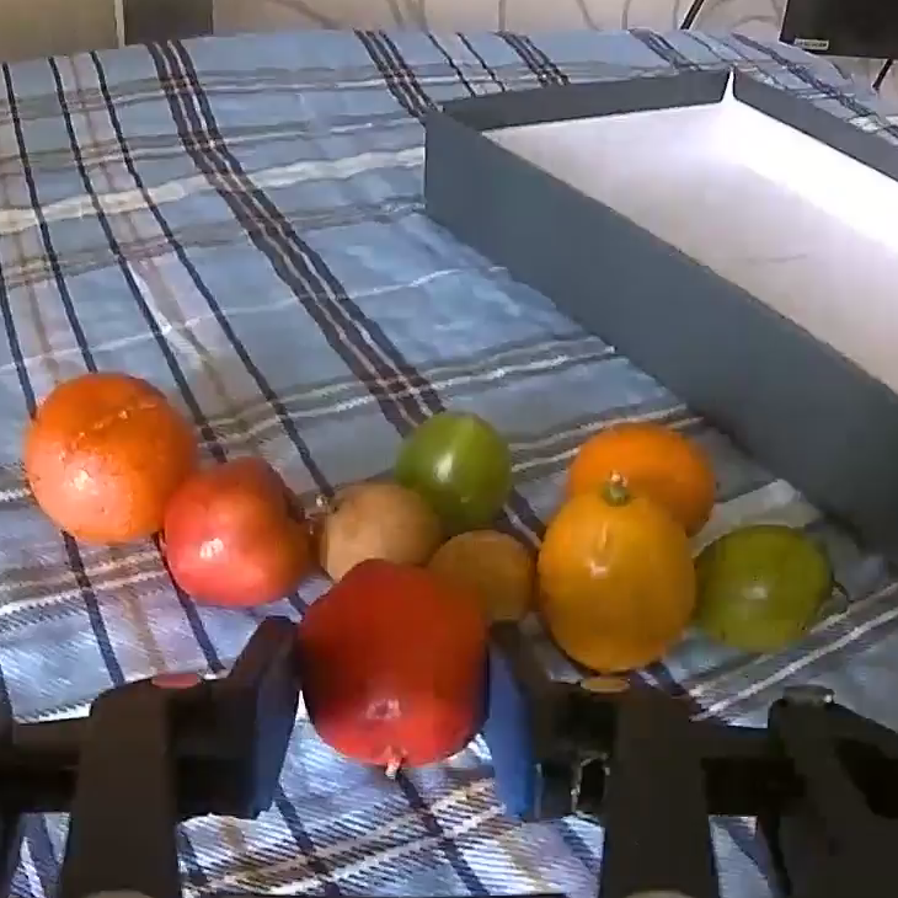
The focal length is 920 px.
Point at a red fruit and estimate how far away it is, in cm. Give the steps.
Pixel: (233, 532)
Opposite edges: (169, 568), (297, 508)
Apparent span = √((297 − 169)² + (568 − 508)²) = 141 px
Actual span ≈ 2.8 cm
Depth = focal length × actual span ÷ apparent span = 920 × 2.8 ÷ 141 = 18.3 cm
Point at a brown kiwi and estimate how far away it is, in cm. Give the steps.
Pixel: (378, 528)
Opposite edges: (317, 537), (436, 514)
Apparent span = √((436 − 317)² + (537 − 514)²) = 121 px
Actual span ≈ 2.5 cm
Depth = focal length × actual span ÷ apparent span = 920 × 2.5 ÷ 121 = 19.0 cm
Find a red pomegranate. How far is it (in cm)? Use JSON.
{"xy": [393, 658], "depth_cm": 13.8}
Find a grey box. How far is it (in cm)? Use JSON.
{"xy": [861, 295], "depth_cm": 30.0}
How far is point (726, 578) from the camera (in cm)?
17.8
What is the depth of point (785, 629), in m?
0.17
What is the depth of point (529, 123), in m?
0.33
